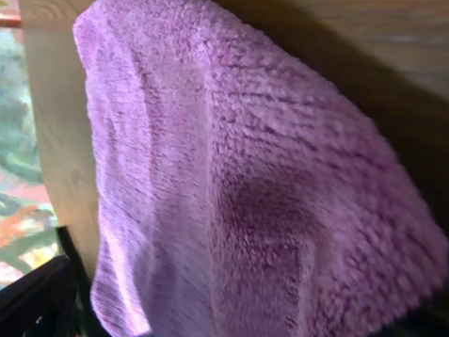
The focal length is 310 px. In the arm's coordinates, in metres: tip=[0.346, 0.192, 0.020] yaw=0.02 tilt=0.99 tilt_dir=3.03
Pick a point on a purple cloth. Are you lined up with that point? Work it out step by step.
Purple cloth: pixel (274, 239)
Going straight down, the gripper lands at: (249, 253)
Offset right in the picture ≈ 0.008 m
Offset up in the picture ≈ 0.010 m
Picture right, in the arm's axes = (cos(yaw), sin(yaw)) = (cos(0.02), sin(0.02)) = (1.000, 0.020)
Picture up, in the arm's axes = (-sin(yaw), cos(yaw)) = (-0.020, 1.000)
Move = offset right · picture right + offset up · picture up = 0.008 · (1.000, 0.020) + 0.010 · (-0.020, 1.000) = (0.008, 0.010) m
Target = tip + move = (0.346, 0.192) + (0.008, 0.010) = (0.354, 0.202) m
Length of the move = √(0.008² + 0.010²) = 0.013 m
Lined up (within 0.02 m)? 0.013 < 0.02, so yes
